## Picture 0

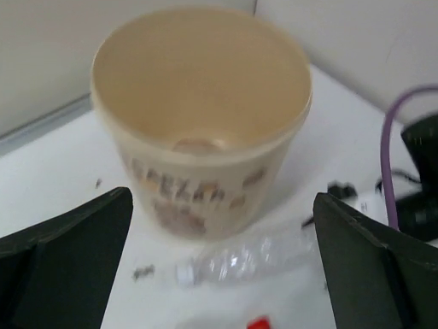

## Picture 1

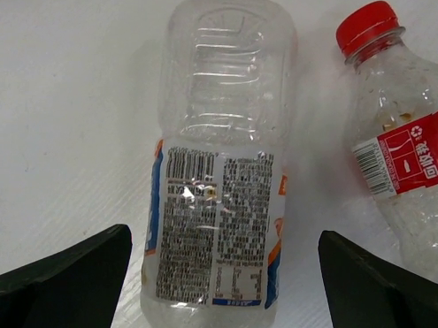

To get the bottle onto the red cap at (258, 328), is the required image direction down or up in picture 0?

down

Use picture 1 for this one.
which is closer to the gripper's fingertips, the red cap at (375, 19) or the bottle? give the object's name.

the bottle

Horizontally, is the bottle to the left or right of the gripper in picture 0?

right

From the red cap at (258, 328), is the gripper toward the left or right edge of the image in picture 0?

left

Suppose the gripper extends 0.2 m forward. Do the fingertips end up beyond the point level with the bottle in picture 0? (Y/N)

Y

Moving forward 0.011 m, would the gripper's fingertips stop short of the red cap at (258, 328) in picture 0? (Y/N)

Y

